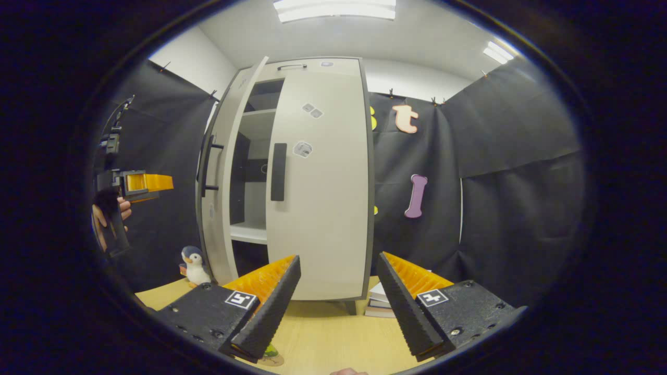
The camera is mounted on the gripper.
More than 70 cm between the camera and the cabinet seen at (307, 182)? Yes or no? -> no
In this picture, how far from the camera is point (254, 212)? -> 69 cm or so.
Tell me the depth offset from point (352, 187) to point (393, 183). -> 53 cm, approximately.
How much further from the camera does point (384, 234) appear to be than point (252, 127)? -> About 37 cm.
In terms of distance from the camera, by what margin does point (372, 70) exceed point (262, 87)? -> 59 cm more distance.
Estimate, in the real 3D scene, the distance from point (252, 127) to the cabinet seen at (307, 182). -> Somewhere around 41 cm.
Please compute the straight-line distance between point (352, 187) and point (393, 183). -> roughly 61 cm
